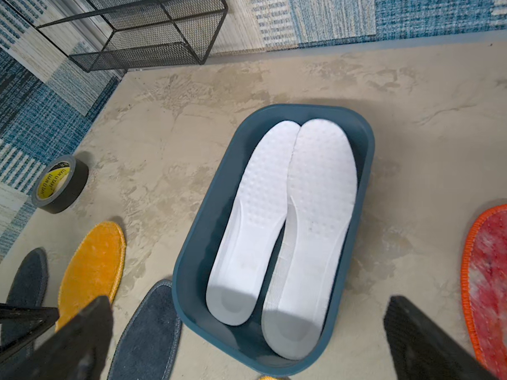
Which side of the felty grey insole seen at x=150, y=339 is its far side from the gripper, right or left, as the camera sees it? left
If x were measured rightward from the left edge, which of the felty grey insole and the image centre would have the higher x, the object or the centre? the centre
